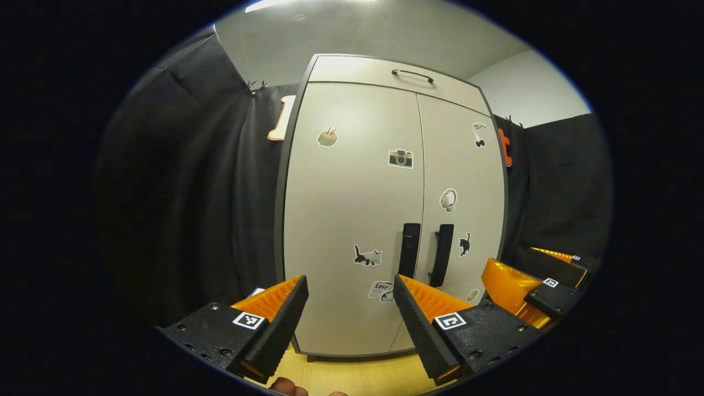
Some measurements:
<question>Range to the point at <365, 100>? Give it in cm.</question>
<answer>approx. 31.3 centimeters</answer>
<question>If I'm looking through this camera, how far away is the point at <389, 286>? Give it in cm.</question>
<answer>approx. 29.9 centimeters</answer>
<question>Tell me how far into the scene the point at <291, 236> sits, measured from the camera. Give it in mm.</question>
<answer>approx. 294 millimeters</answer>
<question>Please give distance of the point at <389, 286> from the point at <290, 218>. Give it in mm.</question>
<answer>approx. 238 millimeters</answer>
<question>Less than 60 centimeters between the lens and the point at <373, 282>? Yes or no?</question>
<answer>yes</answer>
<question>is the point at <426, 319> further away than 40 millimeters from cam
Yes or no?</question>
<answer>yes</answer>
